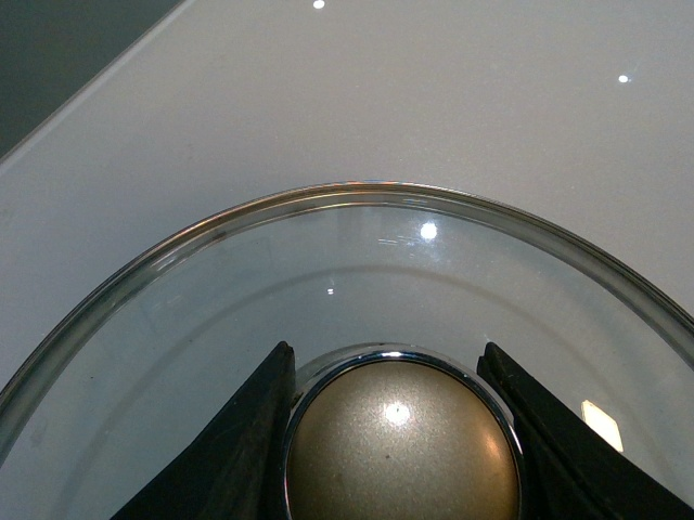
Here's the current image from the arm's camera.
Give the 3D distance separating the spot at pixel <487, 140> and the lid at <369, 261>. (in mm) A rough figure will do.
Approximately 103 mm.
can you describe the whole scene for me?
two dark gripper fingers are on either side of a shiny bronze-coloured knob on a clear glass lid. the lid has a metallic-looking rim and sits over a pale, glossy surface with bright light reflections. a darker grey area shows in the top left corner.
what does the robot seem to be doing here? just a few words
gripping a lid by its knob
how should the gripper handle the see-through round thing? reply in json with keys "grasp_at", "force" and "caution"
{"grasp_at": "the knob in the middle", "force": "firm but gentle", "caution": "keep it level and set it down softly, since it looks like glass"}
